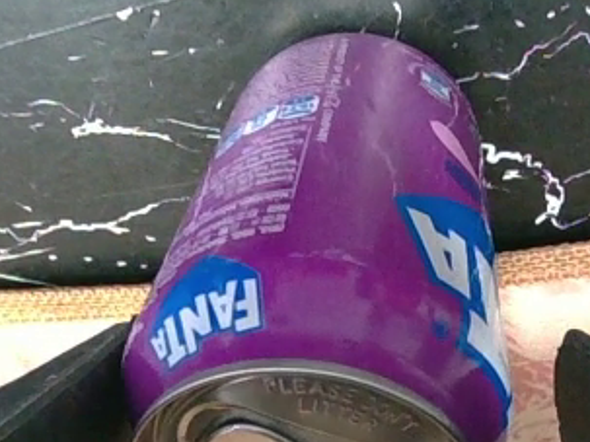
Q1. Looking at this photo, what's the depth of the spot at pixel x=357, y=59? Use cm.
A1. ~16.5 cm

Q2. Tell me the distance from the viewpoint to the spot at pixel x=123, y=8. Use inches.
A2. ~7.7 in

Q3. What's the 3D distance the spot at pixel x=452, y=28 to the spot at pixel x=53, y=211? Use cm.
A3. ~12.9 cm

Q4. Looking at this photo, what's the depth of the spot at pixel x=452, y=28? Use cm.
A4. ~18.8 cm

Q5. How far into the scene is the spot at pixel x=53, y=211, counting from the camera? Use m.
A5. ~0.236 m

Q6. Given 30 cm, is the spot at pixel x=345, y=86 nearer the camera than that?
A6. Yep

